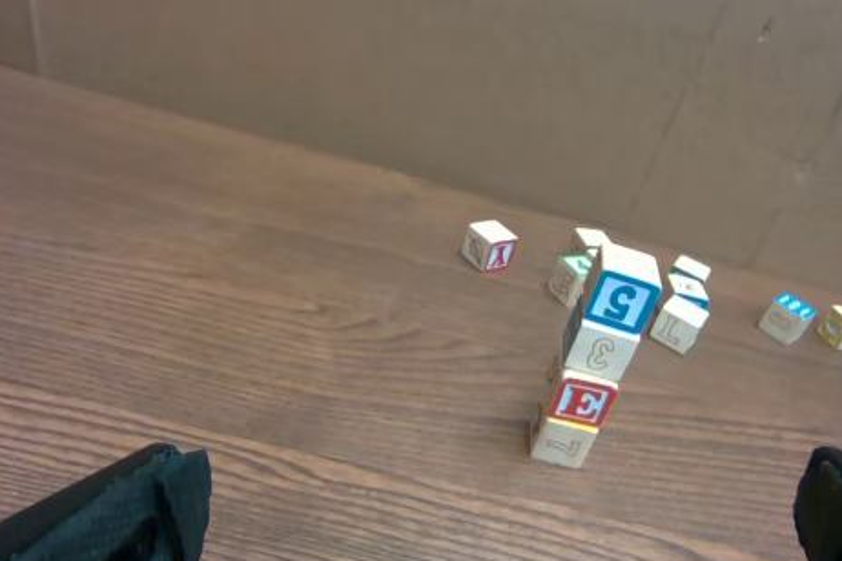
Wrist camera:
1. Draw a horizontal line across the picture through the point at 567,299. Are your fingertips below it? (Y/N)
Y.
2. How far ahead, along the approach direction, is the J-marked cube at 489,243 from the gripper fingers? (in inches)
14.2 inches.
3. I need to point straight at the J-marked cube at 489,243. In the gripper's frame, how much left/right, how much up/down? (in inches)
0.2 inches right, 4.5 inches down.
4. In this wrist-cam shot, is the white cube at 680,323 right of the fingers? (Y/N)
Y.
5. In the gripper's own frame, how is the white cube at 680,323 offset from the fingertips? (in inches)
5.9 inches right, 6.4 inches down, 12.5 inches forward.
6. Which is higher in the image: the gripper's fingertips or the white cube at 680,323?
The white cube at 680,323.
